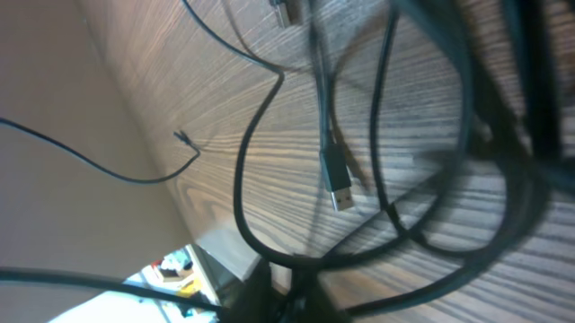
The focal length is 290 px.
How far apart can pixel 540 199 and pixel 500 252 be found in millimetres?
33

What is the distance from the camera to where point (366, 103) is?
5.84 inches

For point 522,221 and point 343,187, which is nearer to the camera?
point 522,221

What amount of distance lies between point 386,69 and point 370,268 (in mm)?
143

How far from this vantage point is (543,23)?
0.09 metres

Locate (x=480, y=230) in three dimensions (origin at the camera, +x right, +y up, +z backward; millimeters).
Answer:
(87, -31, -129)

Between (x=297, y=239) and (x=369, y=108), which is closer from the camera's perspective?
(x=369, y=108)

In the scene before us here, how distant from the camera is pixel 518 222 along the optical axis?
11.5cm

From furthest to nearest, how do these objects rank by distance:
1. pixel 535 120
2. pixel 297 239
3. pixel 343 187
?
pixel 297 239 → pixel 343 187 → pixel 535 120

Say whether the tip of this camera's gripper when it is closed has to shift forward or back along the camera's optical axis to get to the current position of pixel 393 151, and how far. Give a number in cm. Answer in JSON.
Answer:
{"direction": "forward", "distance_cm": 5.3}

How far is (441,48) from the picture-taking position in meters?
0.11

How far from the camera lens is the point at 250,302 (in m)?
0.06

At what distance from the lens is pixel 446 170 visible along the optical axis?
0.13 m

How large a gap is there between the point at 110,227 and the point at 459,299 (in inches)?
28.61

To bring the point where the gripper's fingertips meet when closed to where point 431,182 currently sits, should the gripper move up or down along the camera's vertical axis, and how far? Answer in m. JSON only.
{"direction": "up", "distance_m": 0.024}

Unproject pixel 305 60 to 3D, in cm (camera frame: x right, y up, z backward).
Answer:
(1.2, 5.8, -16.8)

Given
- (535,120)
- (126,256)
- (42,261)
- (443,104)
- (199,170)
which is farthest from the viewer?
(126,256)

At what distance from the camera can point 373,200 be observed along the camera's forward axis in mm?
175

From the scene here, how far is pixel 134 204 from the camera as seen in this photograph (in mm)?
706

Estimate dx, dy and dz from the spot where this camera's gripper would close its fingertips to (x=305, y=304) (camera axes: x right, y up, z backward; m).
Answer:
(0.005, 0.004, 0.033)

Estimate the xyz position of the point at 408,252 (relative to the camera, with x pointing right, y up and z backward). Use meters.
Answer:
(0.073, -0.054, -0.171)

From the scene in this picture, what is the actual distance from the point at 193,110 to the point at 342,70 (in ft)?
0.81

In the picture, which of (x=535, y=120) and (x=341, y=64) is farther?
(x=341, y=64)

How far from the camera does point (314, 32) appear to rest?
0.505 feet

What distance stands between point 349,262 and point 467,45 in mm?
175

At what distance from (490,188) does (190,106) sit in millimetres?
318

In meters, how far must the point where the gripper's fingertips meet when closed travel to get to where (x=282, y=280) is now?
0.30
